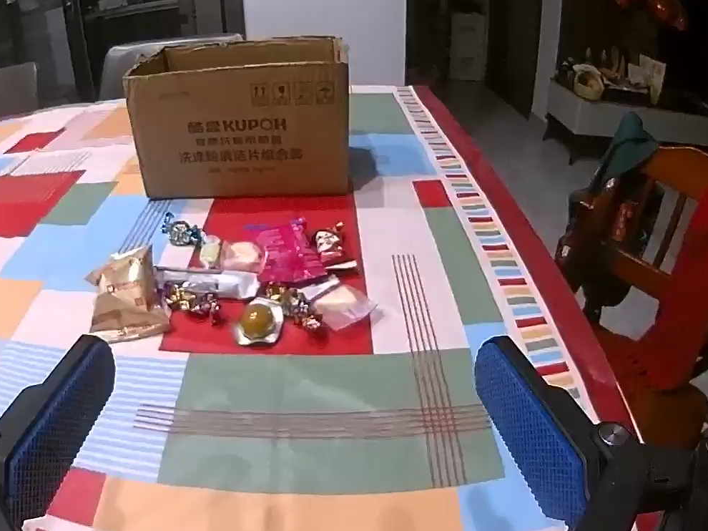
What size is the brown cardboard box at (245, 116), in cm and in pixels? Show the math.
Physical size ≈ 22.8 cm
Opposite edges: (130, 120), (348, 114)
Apparent size = √((348 - 130)² + (120 - 114)²) = 218 px
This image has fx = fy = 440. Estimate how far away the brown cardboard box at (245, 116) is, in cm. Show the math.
Depth = focal length × physical size / apparent size = 440 × 22.8 / 218 = 46.0 cm
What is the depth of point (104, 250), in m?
0.42
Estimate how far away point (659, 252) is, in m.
0.46
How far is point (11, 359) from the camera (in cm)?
28.9
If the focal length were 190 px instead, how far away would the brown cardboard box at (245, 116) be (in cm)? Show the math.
Depth = focal length × physical size / apparent size = 190 × 22.8 / 218 = 19.9 cm
